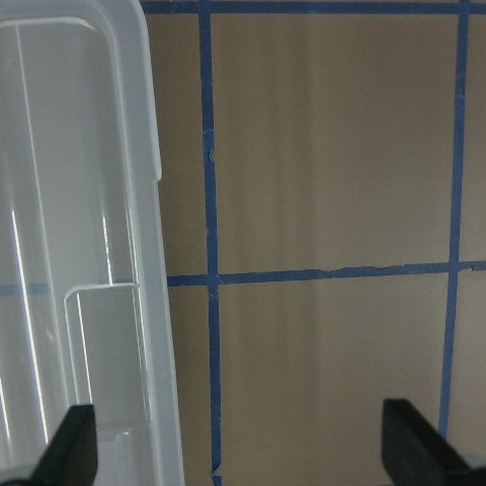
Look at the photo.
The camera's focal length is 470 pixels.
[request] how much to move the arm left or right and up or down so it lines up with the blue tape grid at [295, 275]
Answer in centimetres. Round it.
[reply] Right by 8 centimeters; up by 0 centimeters
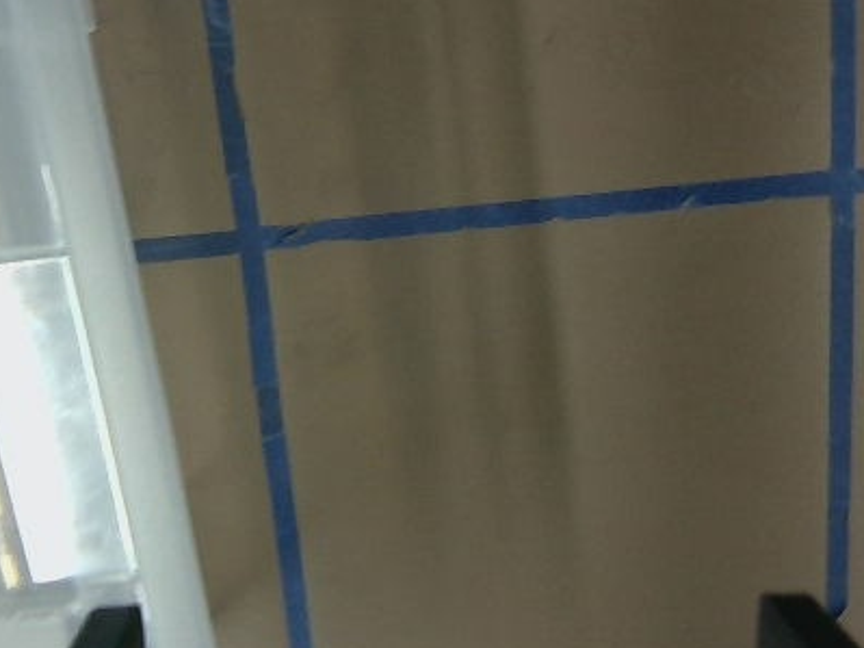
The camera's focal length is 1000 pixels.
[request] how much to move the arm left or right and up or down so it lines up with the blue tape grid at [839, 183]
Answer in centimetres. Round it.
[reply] Right by 17 centimeters; up by 7 centimeters
